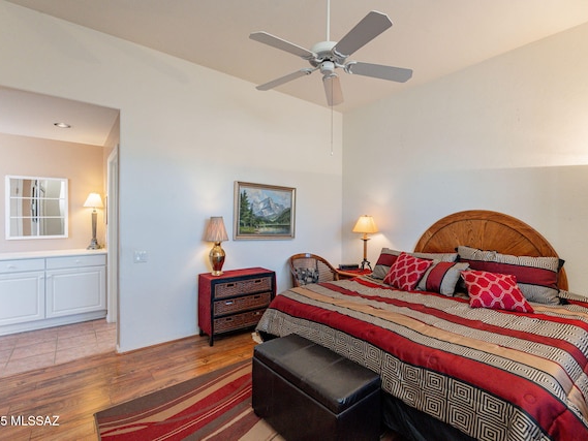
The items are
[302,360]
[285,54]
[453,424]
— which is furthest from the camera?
[285,54]

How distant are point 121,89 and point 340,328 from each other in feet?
9.66

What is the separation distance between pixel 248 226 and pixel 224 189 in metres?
0.55

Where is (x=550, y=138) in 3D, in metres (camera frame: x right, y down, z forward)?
(2.38, -0.76, 2.67)

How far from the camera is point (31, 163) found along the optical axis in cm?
400

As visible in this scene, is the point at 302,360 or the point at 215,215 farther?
the point at 215,215

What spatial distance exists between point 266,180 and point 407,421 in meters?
2.95

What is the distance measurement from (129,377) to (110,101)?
2.49 m

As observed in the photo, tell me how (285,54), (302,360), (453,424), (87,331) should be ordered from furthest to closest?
(87,331)
(285,54)
(302,360)
(453,424)

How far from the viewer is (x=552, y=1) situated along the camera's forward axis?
2.20 m

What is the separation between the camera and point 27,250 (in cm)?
396

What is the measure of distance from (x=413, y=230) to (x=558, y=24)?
2.33m

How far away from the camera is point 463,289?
278 centimetres

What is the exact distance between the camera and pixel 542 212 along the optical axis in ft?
8.94

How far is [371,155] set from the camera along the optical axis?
424 centimetres

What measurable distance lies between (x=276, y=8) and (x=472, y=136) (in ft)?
7.87

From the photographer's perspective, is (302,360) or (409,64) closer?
(302,360)

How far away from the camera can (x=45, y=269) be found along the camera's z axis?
3560 mm

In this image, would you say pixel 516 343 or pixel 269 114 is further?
pixel 269 114

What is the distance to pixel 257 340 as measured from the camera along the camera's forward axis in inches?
126

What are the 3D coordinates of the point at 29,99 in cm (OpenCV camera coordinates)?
(-237, -109, 269)

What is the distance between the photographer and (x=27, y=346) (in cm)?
311

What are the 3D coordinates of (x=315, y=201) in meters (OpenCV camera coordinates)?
(0.33, -0.28, 4.42)
